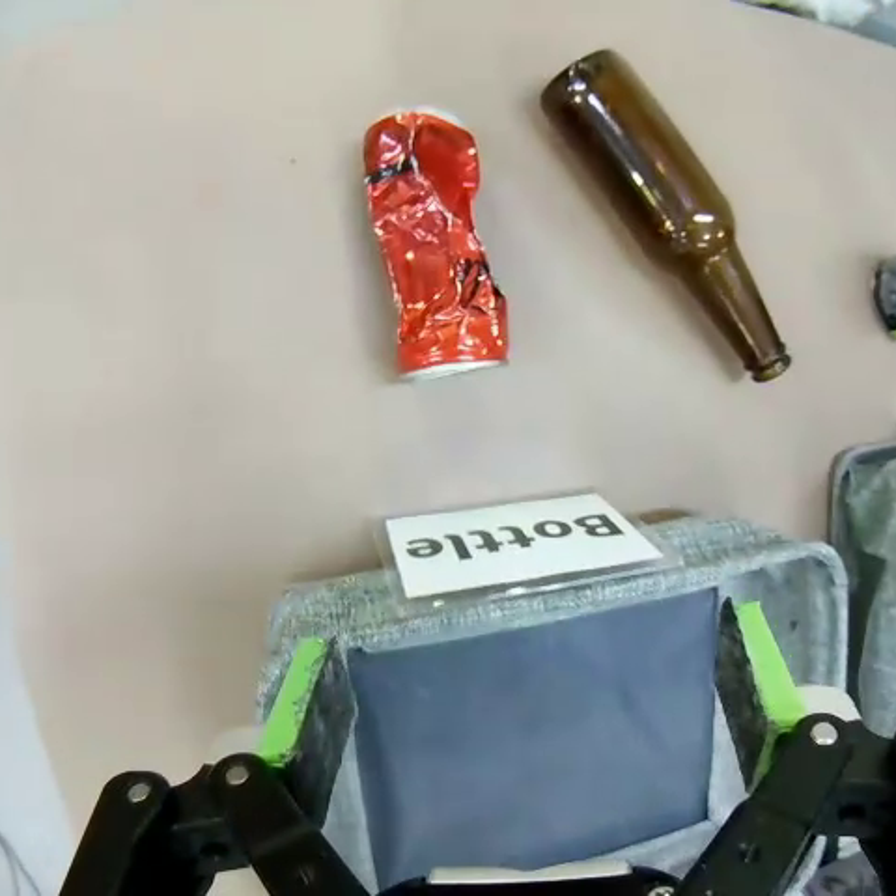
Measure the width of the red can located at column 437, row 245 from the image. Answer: The red can located at column 437, row 245: about 4.3 centimeters.
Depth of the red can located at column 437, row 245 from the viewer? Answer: 28.6 centimeters from the camera.
